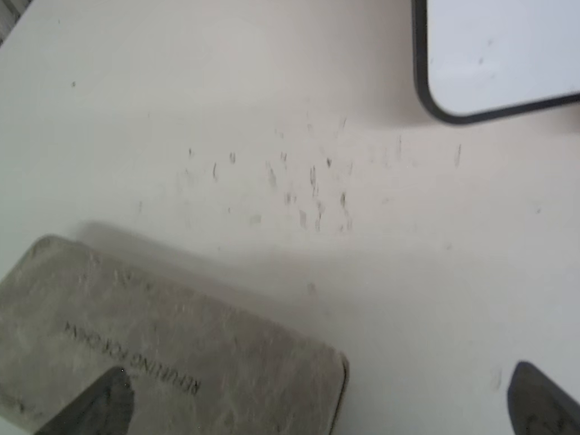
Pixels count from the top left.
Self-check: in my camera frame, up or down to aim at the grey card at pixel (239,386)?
down

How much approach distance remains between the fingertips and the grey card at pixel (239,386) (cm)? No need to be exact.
around 3 cm

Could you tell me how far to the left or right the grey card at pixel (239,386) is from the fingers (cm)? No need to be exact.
3 cm left

